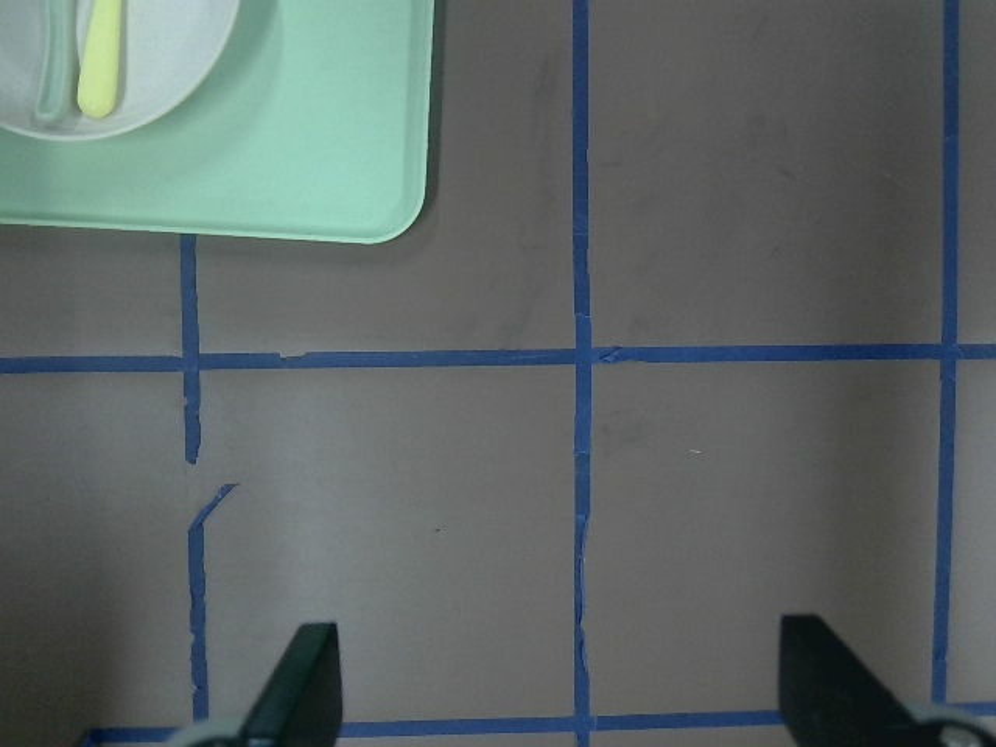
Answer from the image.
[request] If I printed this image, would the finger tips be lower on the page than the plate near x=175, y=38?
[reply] yes
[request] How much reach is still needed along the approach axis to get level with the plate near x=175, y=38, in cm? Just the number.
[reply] 30.2
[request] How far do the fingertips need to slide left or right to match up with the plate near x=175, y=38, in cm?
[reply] left: 21.4
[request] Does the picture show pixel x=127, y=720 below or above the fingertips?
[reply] below
